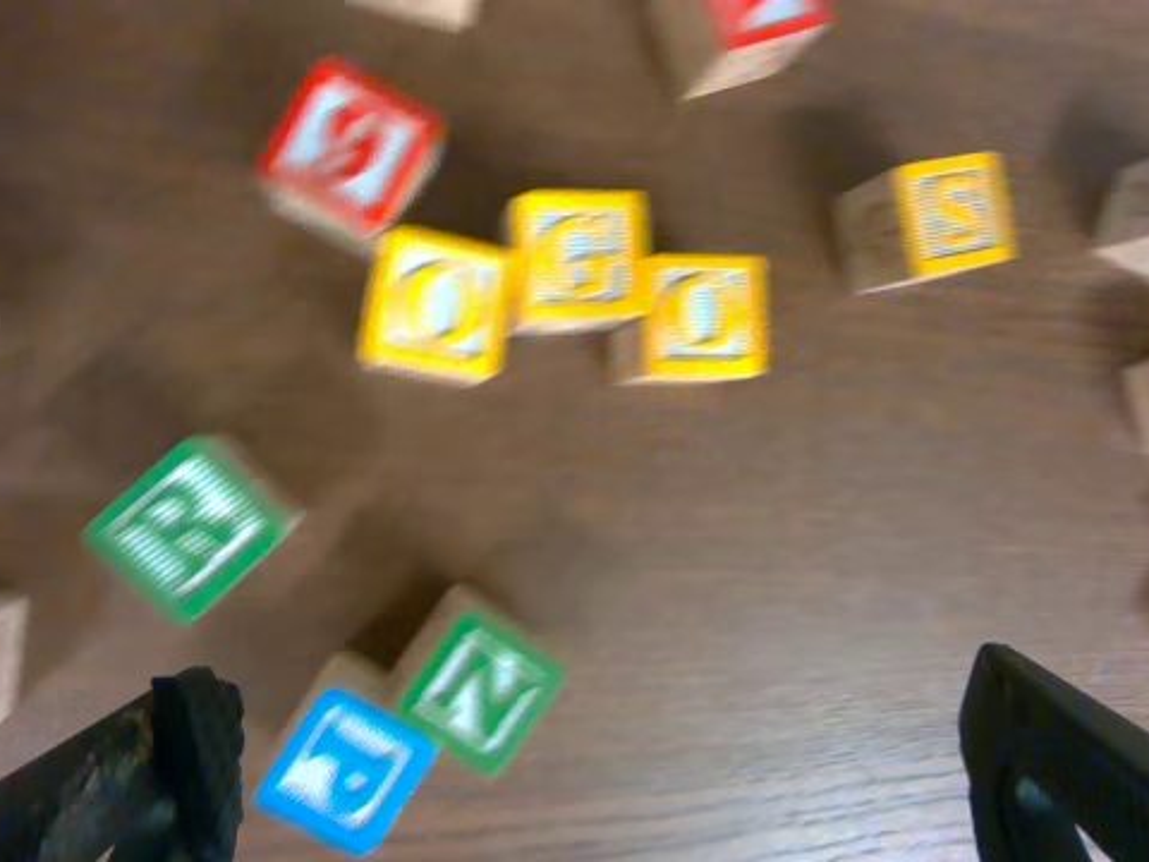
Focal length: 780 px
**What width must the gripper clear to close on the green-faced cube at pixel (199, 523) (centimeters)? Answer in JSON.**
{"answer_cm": 3.4}

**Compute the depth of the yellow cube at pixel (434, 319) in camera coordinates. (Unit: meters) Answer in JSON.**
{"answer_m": 0.180}

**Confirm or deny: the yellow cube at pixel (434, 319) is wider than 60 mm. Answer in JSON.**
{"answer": false}

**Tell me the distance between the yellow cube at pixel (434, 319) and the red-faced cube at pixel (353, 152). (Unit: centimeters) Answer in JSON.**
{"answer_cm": 4.2}

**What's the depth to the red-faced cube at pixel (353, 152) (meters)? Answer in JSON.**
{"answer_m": 0.176}

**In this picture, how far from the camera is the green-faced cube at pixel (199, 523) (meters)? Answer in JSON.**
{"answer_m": 0.169}

